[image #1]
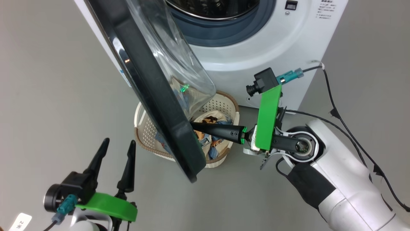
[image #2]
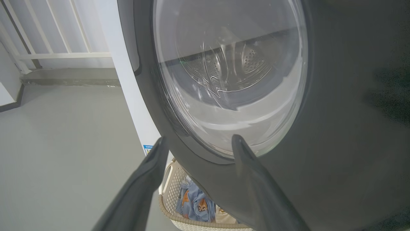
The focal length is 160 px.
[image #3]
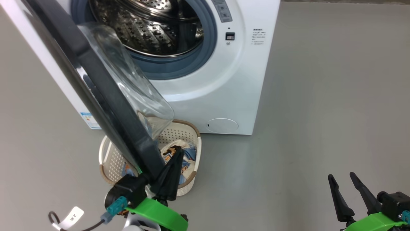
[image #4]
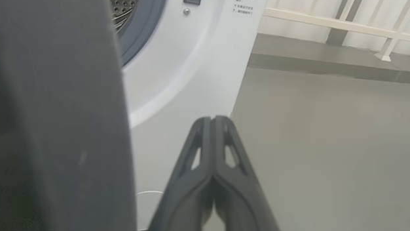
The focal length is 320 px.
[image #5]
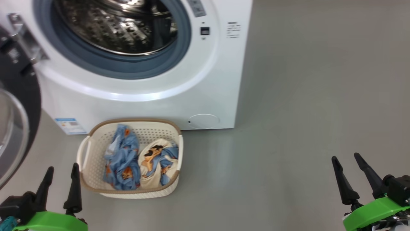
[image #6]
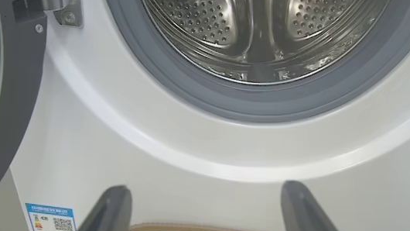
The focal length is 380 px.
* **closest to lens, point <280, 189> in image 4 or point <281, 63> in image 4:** point <280, 189> in image 4
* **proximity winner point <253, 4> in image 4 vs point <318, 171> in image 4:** point <253, 4> in image 4
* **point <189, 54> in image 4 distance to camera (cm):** 41.0
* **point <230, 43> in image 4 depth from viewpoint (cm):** 40.0
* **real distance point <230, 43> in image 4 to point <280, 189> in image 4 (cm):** 49.6
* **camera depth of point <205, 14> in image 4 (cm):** 38.1
